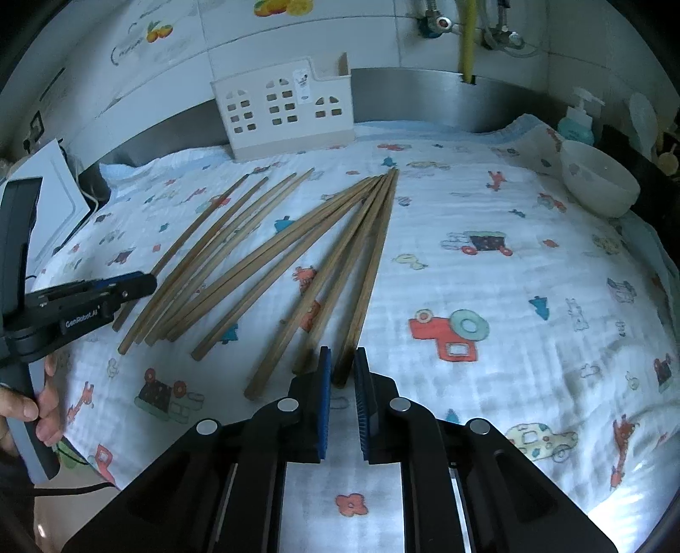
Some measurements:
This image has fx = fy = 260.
How far is point (372, 252) from where the picture was taken in m? Round it.
Answer: Approximately 0.18 m.
Determine the distance from point (551, 307) to point (357, 475). (in m) Round it.
Answer: Approximately 0.15 m.
Could you estimate how far point (551, 307) is from the camera in m? Round it.
Answer: Approximately 0.13 m.
What is the distance between the camera and point (357, 475) in m? Round it.
Answer: Approximately 0.09 m.
I'm trying to figure out if point (401, 347) or point (509, 255) is closer to the camera. Which?
Answer: Point (401, 347).
